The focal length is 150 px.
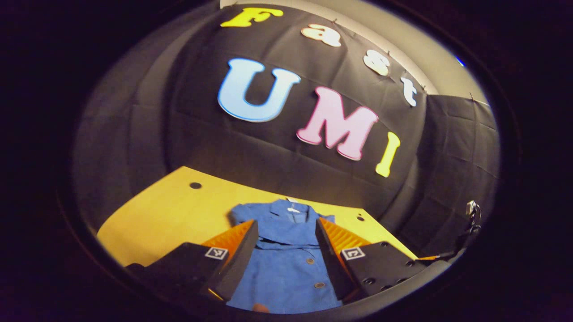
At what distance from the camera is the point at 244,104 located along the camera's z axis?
0.516 meters

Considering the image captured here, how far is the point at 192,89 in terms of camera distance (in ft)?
1.501

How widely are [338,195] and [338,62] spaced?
0.768 metres

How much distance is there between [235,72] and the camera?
1.503 feet

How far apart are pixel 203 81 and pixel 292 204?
2.375 ft

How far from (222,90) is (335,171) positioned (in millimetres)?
654

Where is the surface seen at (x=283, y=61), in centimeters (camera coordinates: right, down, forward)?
(-1.3, -51.5, 46.7)

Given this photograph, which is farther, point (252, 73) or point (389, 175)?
point (389, 175)

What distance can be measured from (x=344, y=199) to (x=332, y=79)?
68.9cm

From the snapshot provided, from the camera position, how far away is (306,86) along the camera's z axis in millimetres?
518

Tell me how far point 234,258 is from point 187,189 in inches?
20.13

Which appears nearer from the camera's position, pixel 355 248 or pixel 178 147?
pixel 355 248

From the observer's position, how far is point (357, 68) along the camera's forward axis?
1.612 feet

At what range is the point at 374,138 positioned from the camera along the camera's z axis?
2.001 feet

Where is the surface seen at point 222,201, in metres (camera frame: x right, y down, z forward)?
(-0.230, 0.151, 0.464)

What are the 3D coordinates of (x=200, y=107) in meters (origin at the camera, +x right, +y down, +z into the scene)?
(-0.375, -0.288, 0.496)

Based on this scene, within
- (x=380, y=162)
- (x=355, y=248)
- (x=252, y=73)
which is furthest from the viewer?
(x=380, y=162)

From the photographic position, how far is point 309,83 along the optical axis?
0.515 metres

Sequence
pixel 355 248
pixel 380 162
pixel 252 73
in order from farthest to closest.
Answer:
pixel 380 162 → pixel 252 73 → pixel 355 248

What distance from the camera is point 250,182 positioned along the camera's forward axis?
2.110 ft

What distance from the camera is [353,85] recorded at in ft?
1.719

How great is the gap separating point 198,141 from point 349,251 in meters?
0.675
